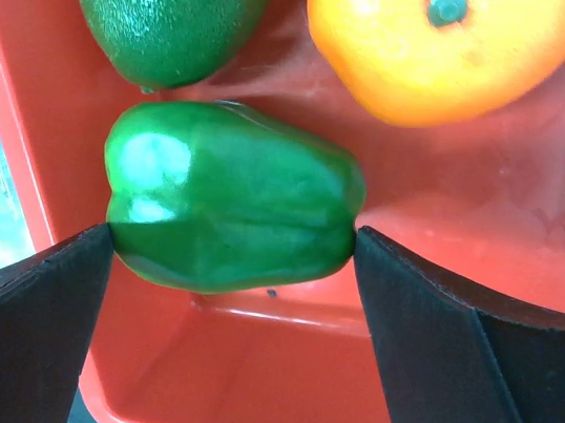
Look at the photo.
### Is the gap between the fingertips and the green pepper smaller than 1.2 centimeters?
no

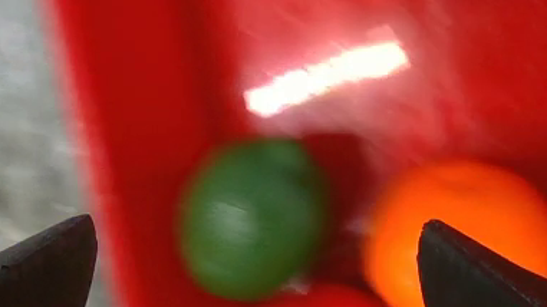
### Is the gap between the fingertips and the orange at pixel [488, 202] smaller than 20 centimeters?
yes

